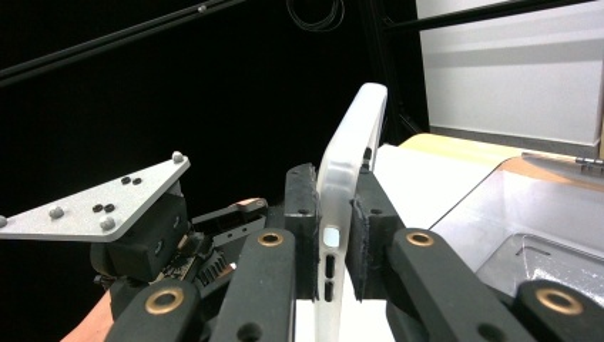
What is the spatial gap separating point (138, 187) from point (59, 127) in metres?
1.03

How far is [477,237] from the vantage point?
11.85 inches

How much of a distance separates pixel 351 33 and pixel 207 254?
1.40 meters

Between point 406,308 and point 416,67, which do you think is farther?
point 416,67

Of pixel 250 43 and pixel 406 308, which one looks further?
pixel 250 43

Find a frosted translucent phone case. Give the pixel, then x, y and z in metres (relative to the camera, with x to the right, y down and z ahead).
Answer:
(349,185), at (0.014, 0.004, 0.091)

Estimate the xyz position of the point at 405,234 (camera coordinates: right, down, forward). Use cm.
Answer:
(2.5, 1.5, 7.4)

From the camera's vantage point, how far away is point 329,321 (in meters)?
0.11

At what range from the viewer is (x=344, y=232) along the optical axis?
3.67 inches

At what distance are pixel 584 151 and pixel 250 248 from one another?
5.359ft

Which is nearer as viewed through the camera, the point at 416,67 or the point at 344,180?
the point at 344,180

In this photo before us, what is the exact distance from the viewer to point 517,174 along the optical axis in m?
0.30

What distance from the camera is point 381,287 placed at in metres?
0.08

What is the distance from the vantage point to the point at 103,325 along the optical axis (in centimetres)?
16.7

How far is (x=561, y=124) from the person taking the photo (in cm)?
124.7

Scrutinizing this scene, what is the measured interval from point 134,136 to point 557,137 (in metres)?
1.66

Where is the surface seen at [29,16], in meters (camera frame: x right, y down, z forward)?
(-0.747, -0.428, 0.848)

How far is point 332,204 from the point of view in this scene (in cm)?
9.2
